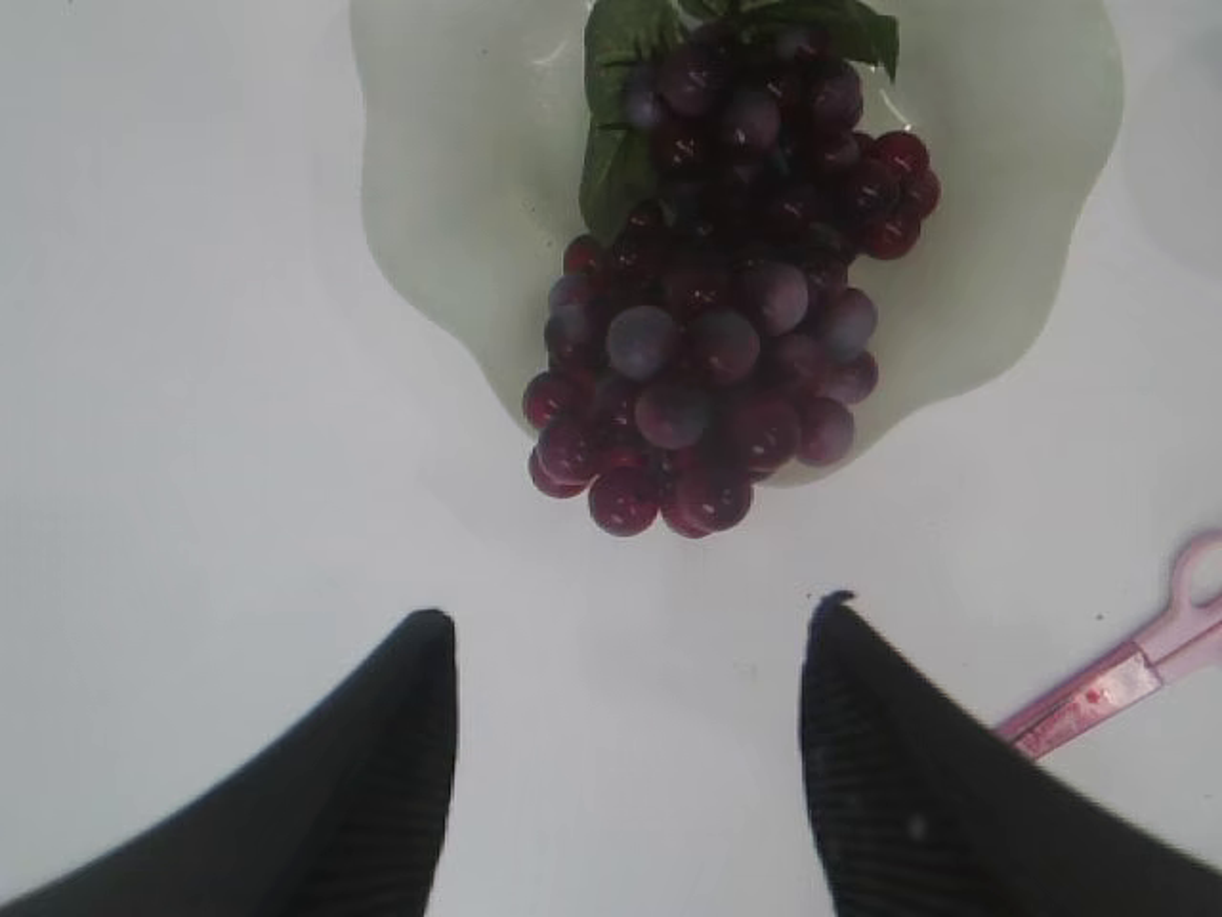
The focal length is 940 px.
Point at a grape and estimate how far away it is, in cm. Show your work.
Pixel: (716, 323)
Edge pixels: (701, 315), (748, 374)
Size in pixels = √((748 - 701)² + (374 - 315)²) = 75 px
Real size ≈ 1.8 cm
Depth = focal length × real size / size in pixels = 940 × 1.8 / 75 = 22.6 cm
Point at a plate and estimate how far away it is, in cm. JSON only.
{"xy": [440, 172], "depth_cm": 28.7}
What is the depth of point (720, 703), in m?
0.338
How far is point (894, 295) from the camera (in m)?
0.304
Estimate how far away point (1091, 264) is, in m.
0.321
